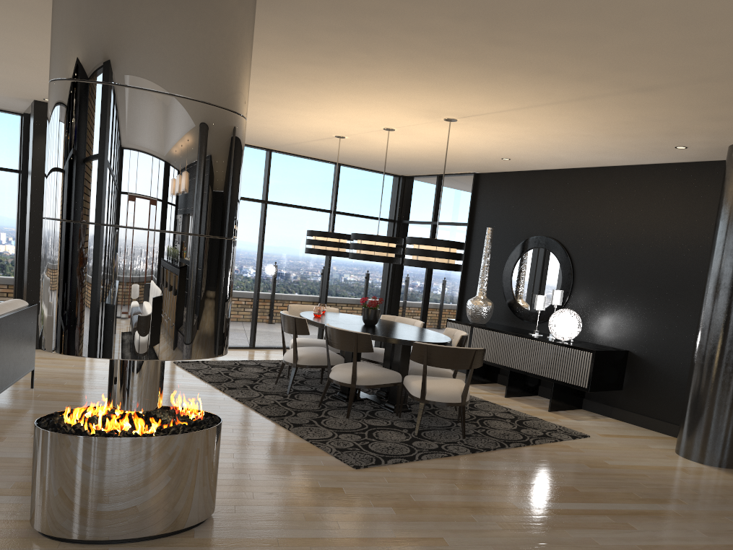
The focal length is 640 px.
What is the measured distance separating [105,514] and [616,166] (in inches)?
246

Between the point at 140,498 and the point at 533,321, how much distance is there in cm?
583

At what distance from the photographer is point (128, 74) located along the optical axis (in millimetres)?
2800

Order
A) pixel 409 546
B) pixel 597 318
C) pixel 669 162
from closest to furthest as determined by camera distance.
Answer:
1. pixel 409 546
2. pixel 669 162
3. pixel 597 318

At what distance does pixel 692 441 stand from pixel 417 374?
2.52 meters

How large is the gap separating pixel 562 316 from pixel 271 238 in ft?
13.5

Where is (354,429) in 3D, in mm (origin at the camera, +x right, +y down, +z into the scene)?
(-97, 1296, 5248)

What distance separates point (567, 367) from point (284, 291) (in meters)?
4.17

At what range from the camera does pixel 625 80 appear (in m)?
4.14

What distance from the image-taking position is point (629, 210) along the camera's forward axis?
22.8ft

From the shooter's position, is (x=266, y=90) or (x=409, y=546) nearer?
(x=409, y=546)

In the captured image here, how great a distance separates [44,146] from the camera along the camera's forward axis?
716cm

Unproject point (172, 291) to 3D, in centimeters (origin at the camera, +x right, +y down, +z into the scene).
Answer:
(-89, 8, 293)

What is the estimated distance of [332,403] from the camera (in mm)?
6112

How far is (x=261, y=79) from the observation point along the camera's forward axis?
512 centimetres

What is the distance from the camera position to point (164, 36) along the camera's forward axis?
2843 mm

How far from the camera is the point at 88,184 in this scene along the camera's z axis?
279 cm

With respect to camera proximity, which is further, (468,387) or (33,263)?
(33,263)

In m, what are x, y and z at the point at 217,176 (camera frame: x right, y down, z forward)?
(-0.70, -0.46, 3.05)

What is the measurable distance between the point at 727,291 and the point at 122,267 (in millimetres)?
4846

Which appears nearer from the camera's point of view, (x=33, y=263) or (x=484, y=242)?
(x=33, y=263)

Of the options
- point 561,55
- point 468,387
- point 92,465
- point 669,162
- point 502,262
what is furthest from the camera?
point 502,262

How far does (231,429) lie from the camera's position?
4.94m
